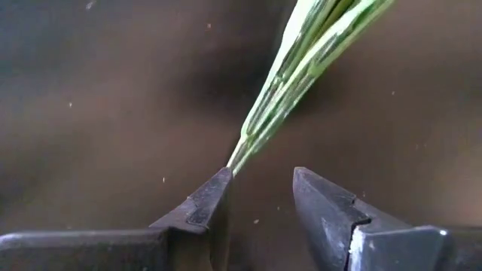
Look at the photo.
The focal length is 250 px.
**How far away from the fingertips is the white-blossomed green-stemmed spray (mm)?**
Close to 72 mm.

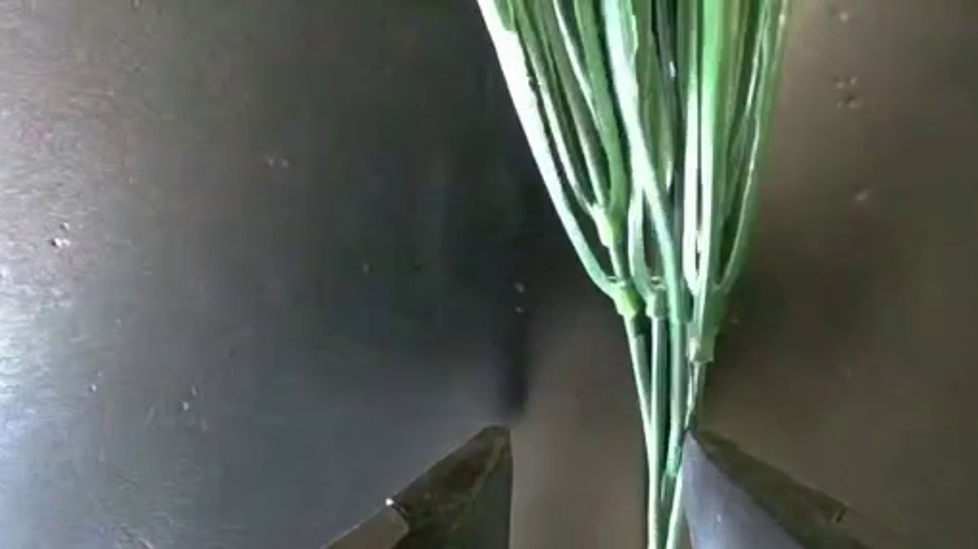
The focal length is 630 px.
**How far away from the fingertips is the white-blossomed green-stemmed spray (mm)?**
Close to 62 mm.

